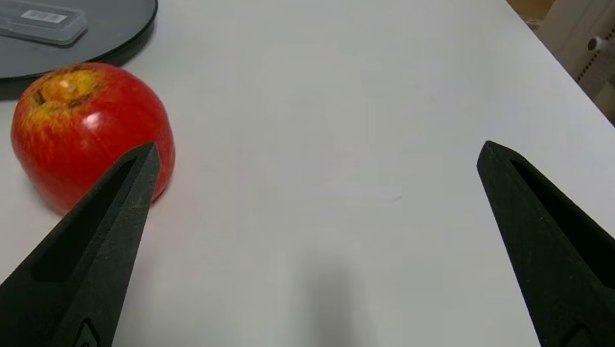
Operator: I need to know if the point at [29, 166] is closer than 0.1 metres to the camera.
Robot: No.
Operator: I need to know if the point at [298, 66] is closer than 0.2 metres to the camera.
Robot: No.
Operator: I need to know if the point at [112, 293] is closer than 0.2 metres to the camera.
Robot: Yes.
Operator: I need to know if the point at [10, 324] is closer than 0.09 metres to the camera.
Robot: Yes.
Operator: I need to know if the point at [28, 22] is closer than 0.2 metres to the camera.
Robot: No.
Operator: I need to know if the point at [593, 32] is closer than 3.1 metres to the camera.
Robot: Yes.
